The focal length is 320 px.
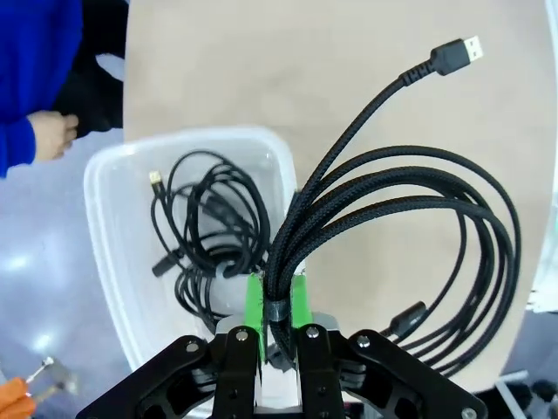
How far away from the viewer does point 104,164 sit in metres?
0.27

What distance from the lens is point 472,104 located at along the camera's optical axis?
0.32m

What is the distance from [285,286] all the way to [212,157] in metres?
0.25

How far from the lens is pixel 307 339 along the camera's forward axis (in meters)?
0.10

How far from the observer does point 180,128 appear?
0.37 metres

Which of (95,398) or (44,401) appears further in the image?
(44,401)

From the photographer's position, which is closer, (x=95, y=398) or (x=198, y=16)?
(x=198, y=16)

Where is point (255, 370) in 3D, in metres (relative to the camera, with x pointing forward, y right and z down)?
(0.086, -0.007, 0.046)

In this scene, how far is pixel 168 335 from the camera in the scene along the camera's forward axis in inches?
15.54

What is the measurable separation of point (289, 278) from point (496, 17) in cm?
42.5

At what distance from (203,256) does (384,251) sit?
21.8 centimetres

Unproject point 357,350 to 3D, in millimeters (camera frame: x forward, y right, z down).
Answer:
(95, 26, 44)

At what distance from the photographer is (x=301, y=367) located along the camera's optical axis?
0.286ft

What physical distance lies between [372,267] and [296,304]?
11.12 inches

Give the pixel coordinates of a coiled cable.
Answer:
[411,218]

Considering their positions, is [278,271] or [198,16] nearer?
[278,271]

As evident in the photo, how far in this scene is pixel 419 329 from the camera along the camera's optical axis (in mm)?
394

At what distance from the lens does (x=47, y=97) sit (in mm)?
417
